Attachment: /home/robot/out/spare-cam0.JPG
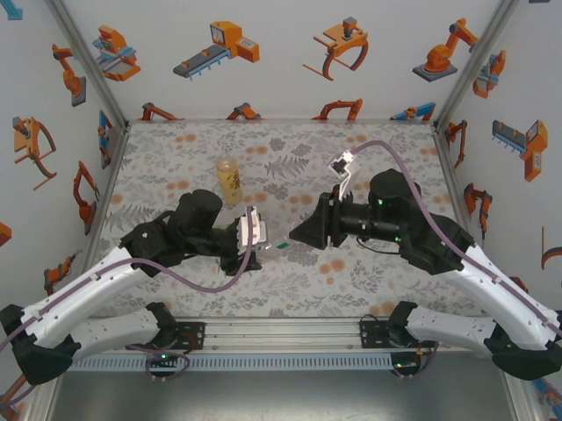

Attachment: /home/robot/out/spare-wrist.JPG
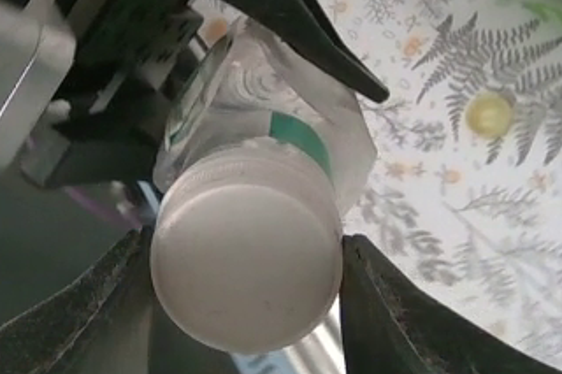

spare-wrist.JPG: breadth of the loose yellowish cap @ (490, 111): 3.1 cm
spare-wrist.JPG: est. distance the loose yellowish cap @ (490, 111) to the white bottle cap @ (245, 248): 38.5 cm
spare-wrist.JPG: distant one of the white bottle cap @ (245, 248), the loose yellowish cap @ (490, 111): the loose yellowish cap
